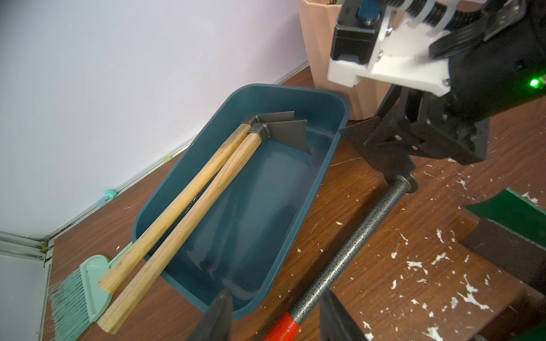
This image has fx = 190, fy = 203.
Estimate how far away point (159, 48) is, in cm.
35.9
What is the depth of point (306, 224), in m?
0.298
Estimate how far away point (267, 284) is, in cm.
19.9
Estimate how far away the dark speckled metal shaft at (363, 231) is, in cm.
23.1
